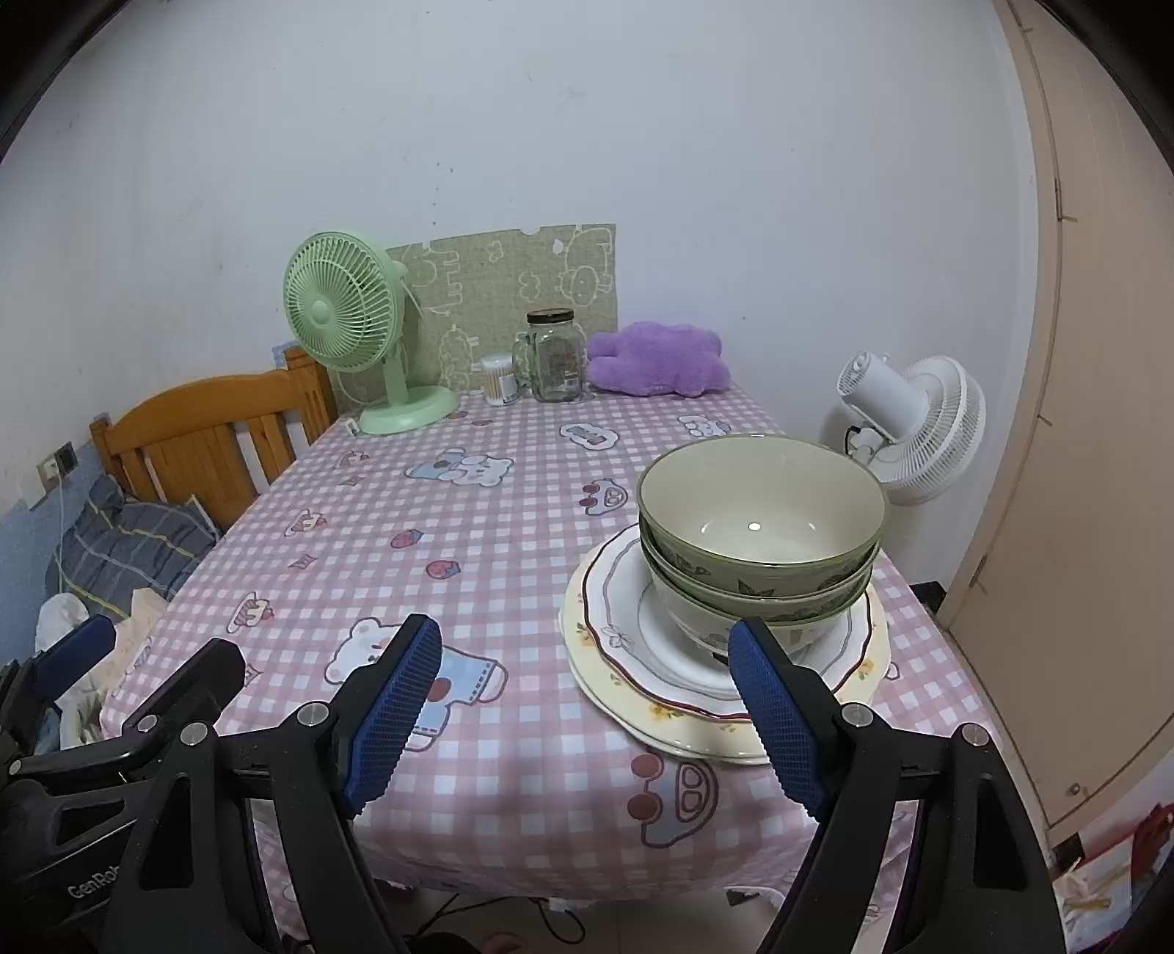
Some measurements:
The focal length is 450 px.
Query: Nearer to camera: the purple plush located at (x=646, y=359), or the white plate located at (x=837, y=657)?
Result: white plate
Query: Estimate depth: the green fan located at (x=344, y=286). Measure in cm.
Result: 47.9
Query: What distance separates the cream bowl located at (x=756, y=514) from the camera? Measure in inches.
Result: 10.1
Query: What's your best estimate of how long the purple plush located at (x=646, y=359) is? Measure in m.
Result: 0.216
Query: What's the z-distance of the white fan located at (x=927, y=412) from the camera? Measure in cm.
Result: 58.6
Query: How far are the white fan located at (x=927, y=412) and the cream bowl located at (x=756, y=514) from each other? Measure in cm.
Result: 59.8
